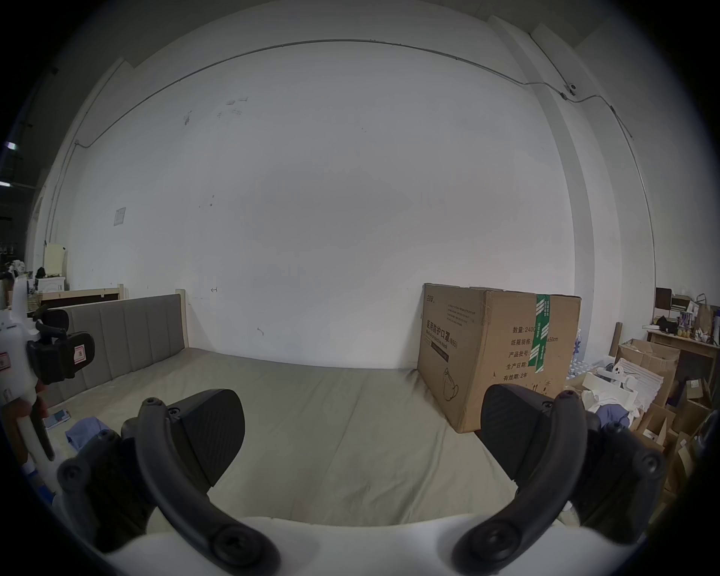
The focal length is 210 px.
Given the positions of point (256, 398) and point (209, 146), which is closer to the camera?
point (256, 398)

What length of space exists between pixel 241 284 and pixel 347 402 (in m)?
0.88

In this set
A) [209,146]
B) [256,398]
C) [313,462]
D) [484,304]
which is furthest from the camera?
[209,146]

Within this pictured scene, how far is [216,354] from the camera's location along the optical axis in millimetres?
1090

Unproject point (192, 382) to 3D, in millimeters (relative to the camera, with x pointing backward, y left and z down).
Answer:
(-710, 755, 427)

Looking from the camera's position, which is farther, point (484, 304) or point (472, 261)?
point (472, 261)

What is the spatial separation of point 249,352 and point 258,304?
31.3cm

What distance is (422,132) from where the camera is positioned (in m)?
1.11

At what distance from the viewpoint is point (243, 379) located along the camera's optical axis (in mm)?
860

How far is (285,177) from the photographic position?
1.11m

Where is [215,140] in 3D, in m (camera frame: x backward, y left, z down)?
(-1.071, 1.055, -1.081)

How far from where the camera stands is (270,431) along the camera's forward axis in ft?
1.78

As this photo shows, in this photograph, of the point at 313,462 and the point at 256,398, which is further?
the point at 256,398

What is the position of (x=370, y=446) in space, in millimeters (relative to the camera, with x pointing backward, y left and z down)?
(-531, -33, 478)

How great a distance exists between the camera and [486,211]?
1.15 metres

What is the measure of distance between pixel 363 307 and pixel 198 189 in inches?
54.52

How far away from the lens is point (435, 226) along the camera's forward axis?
115.2 centimetres

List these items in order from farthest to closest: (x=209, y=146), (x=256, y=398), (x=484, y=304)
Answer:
(x=209, y=146), (x=256, y=398), (x=484, y=304)

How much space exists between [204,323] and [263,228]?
28.46 inches

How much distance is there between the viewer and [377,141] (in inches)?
43.89

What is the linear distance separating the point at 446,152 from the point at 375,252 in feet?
2.71

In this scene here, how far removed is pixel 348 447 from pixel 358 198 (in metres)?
1.16

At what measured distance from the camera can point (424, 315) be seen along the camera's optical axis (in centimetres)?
114.6
